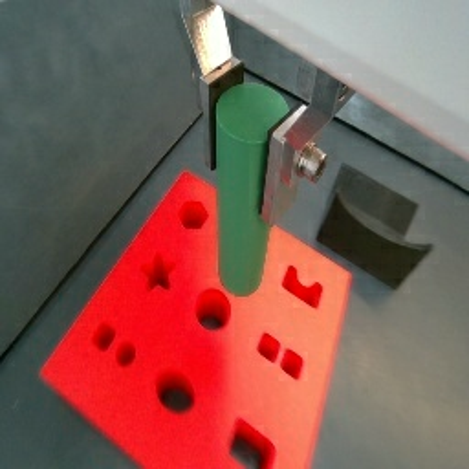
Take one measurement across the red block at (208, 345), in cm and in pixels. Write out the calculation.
True size ≈ 22.8 cm
Edge pixels: (107, 278), (319, 419)
Size in pixels = sqrt((319 - 107)^2 + (419 - 278)^2) = 255 px
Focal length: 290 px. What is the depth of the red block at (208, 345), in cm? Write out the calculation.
Distance = focal length * true size / size in pixels = 290 * 22.8 / 255 = 25.9 cm
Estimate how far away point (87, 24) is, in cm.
35.3
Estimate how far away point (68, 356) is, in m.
0.26
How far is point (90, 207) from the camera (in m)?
0.36
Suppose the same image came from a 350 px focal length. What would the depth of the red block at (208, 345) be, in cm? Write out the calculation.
Distance = focal length * true size / size in pixels = 350 * 22.8 / 255 = 31.3 cm
